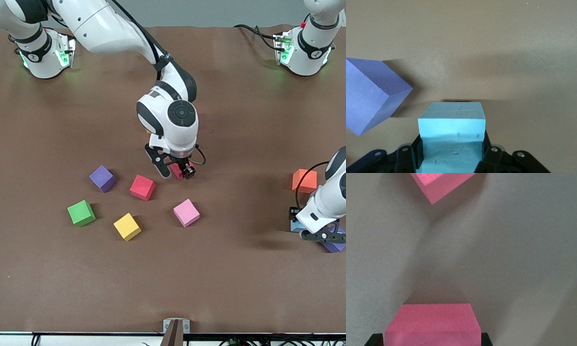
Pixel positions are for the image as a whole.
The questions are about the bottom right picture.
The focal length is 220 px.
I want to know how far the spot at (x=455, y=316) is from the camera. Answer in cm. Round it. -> The depth of the spot at (x=455, y=316) is 16 cm.
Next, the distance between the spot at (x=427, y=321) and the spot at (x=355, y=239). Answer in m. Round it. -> A string stretched from the spot at (x=427, y=321) to the spot at (x=355, y=239) would measure 0.09 m.
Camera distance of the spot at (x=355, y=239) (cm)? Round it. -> Looking through the camera, the spot at (x=355, y=239) is about 18 cm away.
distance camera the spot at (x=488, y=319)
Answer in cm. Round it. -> The spot at (x=488, y=319) is at a depth of 19 cm.
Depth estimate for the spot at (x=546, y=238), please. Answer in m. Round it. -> From the lens, the spot at (x=546, y=238) is about 0.19 m away.
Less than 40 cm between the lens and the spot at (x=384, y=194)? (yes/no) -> Yes.
